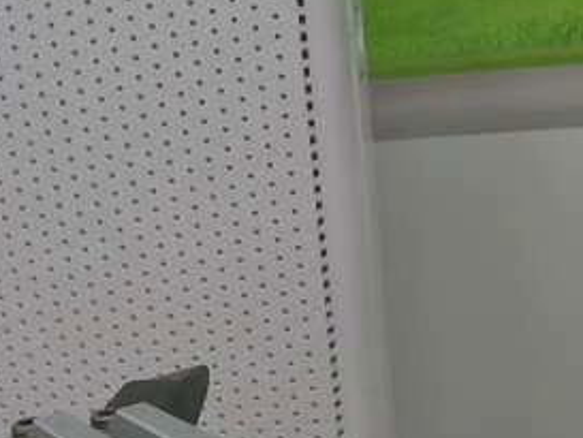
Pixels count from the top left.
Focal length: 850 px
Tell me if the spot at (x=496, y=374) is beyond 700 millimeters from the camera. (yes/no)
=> yes
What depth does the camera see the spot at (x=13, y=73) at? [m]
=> About 0.709 meters from the camera.
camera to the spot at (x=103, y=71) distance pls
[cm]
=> The spot at (x=103, y=71) sits about 69.6 centimeters away.
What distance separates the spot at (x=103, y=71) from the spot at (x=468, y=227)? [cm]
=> Estimated: 62.5 centimeters.
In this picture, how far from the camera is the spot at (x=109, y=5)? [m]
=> That's 0.680 meters.
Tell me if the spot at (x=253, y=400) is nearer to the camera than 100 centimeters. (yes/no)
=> yes
